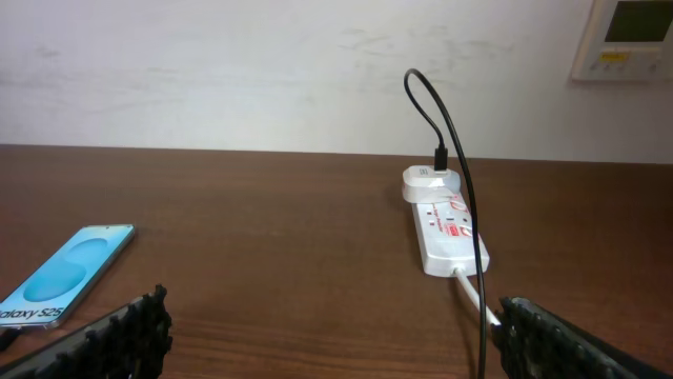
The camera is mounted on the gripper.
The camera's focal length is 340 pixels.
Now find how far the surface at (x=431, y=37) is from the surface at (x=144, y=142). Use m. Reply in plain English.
It's about 0.549m.
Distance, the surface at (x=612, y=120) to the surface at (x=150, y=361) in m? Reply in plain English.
I'd say 0.708m.
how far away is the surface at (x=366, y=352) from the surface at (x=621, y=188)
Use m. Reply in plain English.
0.485m or so.
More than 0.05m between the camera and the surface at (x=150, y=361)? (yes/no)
yes
